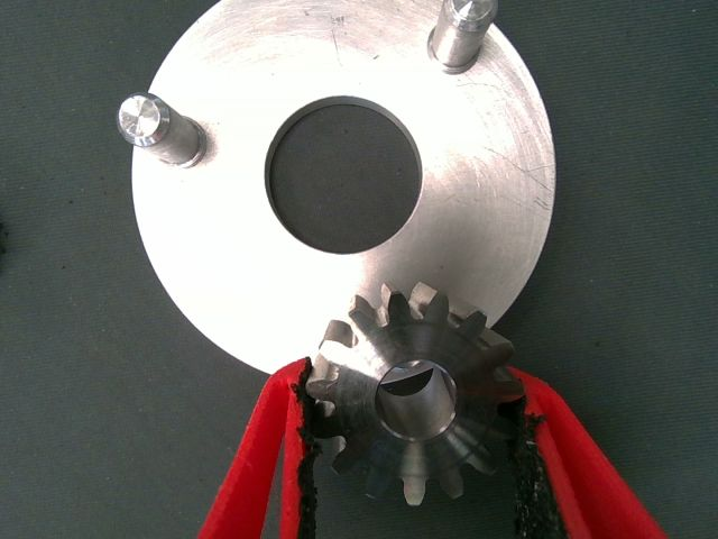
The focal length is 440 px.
From where the picture was taken, the shiny carrier disc located at (226, 248) is about 14cm away.
The camera sees the point at (456, 363) at a depth of 8cm.
Going straight from the shiny carrier disc located at (226, 248) to the point at (539, 33) covers 12cm.
distance from the point at (84, 88) to the planetary gear located at (415, 410) is roughly 15cm
